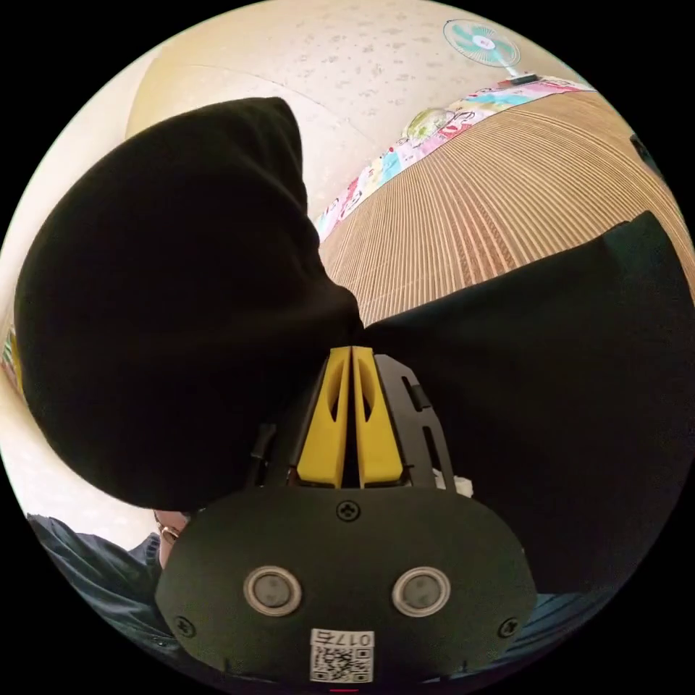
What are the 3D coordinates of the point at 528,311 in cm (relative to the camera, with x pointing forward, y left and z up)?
(14.2, -16.9, 3.9)

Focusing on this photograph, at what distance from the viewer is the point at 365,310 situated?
0.39 m

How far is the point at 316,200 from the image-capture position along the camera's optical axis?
152.7 cm

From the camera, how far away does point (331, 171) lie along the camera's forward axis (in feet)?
4.13

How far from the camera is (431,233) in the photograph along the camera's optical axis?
1.070 feet

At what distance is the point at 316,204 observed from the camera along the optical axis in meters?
1.57

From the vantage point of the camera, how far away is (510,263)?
0.18 metres

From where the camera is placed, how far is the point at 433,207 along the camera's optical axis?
1.159 feet

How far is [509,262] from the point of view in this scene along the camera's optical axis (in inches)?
7.22

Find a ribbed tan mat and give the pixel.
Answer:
(507, 210)
